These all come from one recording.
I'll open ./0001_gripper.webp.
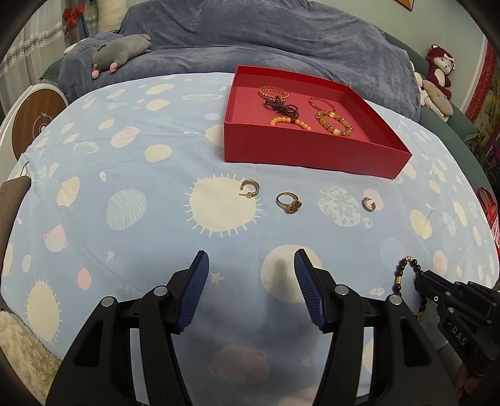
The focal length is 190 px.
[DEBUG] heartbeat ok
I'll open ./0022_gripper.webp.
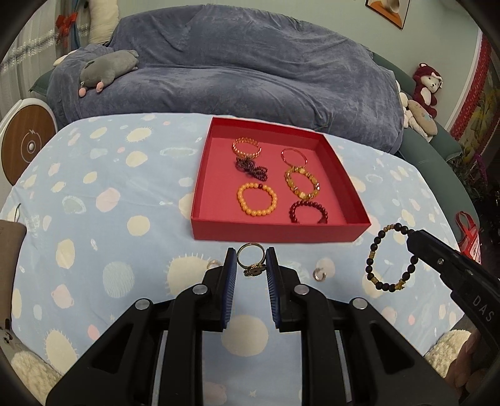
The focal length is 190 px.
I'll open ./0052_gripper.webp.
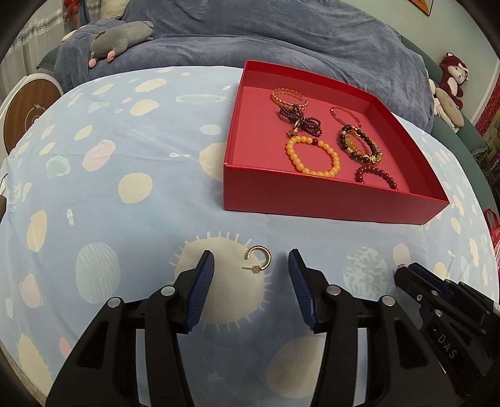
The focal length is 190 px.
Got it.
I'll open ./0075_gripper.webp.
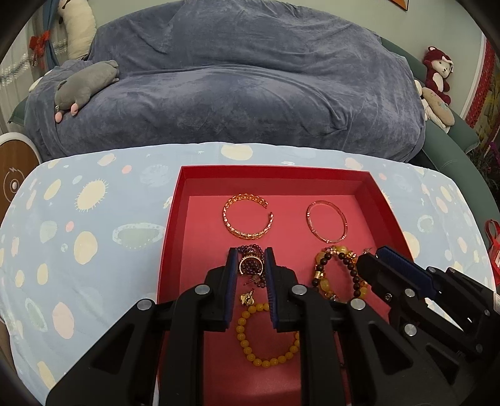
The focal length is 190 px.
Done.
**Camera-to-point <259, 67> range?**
80.5 cm, roughly.

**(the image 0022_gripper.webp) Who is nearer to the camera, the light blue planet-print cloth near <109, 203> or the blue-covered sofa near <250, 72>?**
The closer one is the light blue planet-print cloth.

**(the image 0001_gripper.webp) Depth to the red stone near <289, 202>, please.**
I'd say 18.0 cm.

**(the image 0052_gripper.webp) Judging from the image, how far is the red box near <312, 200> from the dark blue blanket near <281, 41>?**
Estimated: 110.4 cm.

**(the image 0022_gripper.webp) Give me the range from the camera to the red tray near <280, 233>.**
It's roughly 22.8 cm from the lens.

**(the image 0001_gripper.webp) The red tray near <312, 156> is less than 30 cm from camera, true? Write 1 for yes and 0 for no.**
1

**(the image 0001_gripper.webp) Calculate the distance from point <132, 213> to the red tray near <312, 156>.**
They're about 19.2 cm apart.

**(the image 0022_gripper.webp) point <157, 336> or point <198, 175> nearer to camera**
Point <157, 336>, it seems.

